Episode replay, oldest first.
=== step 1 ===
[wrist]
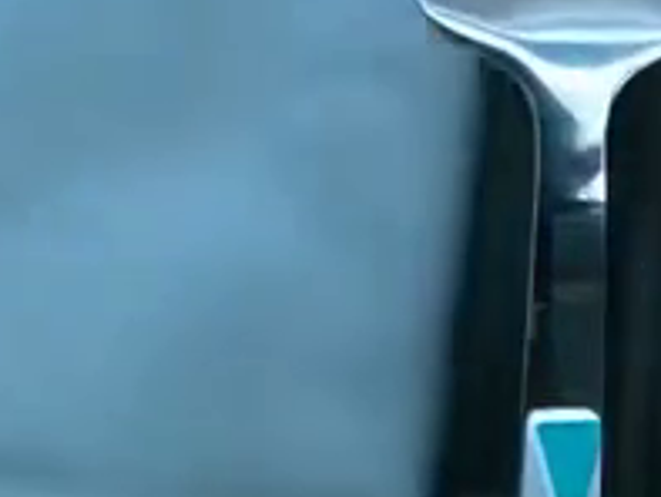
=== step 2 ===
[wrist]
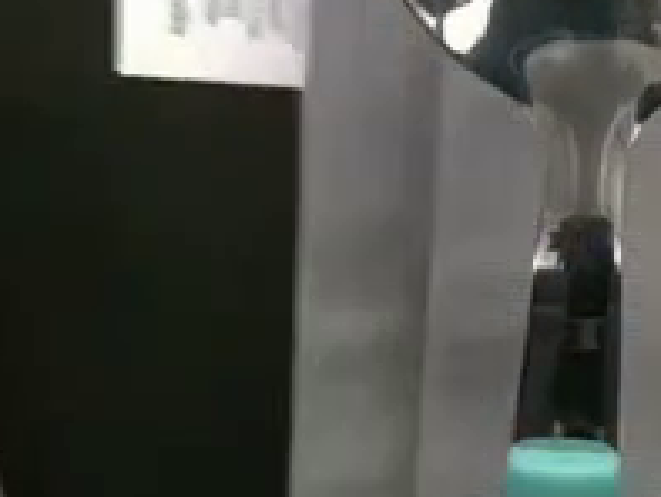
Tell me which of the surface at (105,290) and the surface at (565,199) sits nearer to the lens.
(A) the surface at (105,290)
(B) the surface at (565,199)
B
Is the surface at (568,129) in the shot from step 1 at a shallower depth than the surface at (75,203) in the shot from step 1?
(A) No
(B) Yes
B
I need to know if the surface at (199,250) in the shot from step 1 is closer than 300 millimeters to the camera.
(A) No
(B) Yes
B
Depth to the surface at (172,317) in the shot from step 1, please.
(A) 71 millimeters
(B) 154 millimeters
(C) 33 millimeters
B
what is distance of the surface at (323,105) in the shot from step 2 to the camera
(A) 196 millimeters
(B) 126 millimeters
B
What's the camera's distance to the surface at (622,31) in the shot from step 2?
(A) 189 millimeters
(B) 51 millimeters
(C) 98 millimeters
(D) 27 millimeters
C
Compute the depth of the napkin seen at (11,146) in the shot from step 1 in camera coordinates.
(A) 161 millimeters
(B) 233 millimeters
A
